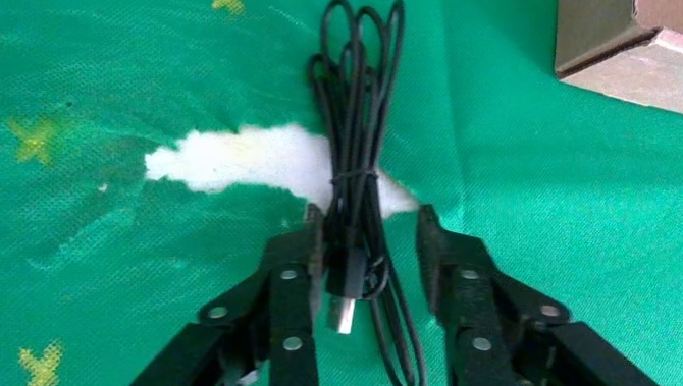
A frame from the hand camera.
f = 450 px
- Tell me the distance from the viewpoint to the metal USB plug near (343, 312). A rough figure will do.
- 0.24 meters or so.
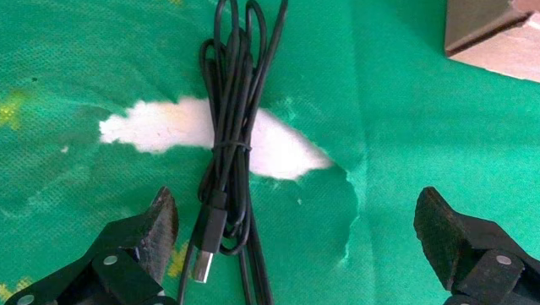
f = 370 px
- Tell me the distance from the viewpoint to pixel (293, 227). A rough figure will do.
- 0.28 meters or so.
